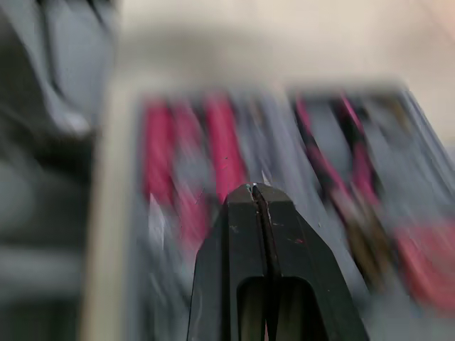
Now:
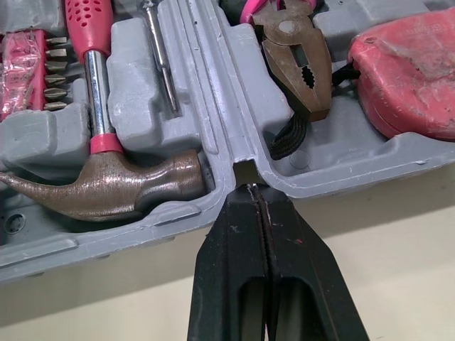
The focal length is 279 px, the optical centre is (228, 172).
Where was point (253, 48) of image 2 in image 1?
[340, 233]
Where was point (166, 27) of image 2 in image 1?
hidden
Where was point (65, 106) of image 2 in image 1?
hidden
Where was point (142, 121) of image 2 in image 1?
hidden
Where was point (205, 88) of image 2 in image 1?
hidden
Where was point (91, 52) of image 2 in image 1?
hidden
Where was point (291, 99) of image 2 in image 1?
[362, 274]
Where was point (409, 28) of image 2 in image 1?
[437, 243]
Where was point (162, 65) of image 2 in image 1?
hidden
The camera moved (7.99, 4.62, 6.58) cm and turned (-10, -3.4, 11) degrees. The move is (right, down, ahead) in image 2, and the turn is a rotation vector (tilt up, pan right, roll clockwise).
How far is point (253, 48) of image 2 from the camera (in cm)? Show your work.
Match in image 1: (340, 233)
Lens distortion: small
With the camera's turn undone = (340, 233) rotated by (10, 3.4, -11) degrees = (363, 160)
Disparity in y = 160 − 48 = 112 px
Pixels from centre = 160 − 172 = -12 px
Depth = (focal length × move down − pixels from centre × move ahead) ÷ disparity = (279 × 4.62 − (-12) × 6.58) ÷ 112 = (1288.98 − (-78.96)) ÷ 112 = 1367.94 ÷ 112 = 12.2 cm
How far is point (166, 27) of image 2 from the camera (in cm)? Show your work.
Match in image 1: hidden, so can't triangulate
Depth by eye ≈ 12.8 cm
